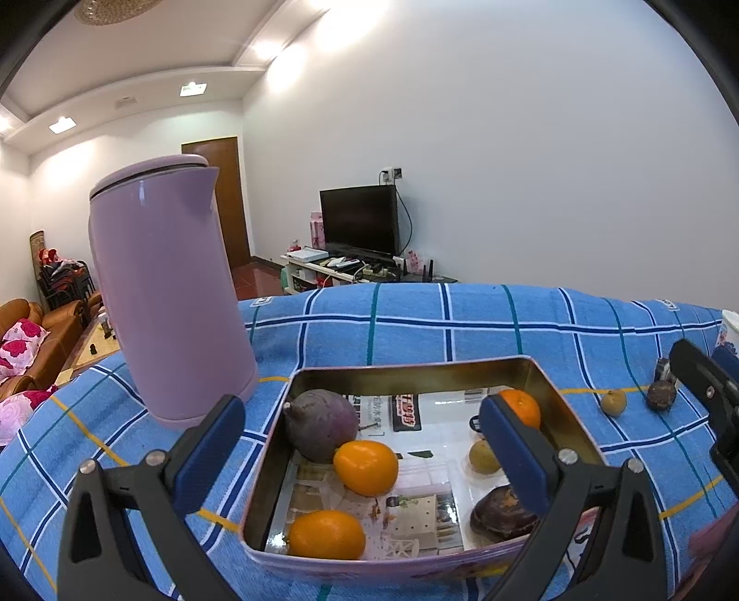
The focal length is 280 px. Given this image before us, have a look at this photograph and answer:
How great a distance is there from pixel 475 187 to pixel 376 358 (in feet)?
4.37

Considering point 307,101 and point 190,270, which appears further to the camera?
point 307,101

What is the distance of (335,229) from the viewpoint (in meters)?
2.04

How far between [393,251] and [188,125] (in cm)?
374.0

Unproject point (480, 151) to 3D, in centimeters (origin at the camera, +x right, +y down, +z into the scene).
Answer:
(59.0, -82.3, 115.1)

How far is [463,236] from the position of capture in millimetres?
1414

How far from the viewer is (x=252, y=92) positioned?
2.77 meters

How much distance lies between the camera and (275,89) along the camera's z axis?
2327 mm

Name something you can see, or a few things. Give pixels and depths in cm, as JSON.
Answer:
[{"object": "tall lilac kettle", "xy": [171, 296], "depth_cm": 17.7}, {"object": "purple fruit", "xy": [319, 430], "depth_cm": 16.5}, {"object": "open metal tin", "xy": [416, 372], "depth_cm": 21.6}]

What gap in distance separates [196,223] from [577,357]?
38.3 centimetres

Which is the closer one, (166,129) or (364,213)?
(364,213)

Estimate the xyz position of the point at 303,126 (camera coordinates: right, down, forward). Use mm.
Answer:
(-549, -1776, 2178)

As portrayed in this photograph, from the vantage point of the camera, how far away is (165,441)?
0.19 meters

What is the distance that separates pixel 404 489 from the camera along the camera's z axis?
0.16 meters

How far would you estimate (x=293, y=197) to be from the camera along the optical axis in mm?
2679

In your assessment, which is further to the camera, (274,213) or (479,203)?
(274,213)

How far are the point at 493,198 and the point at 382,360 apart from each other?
128.4 centimetres

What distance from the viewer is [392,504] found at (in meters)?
0.15
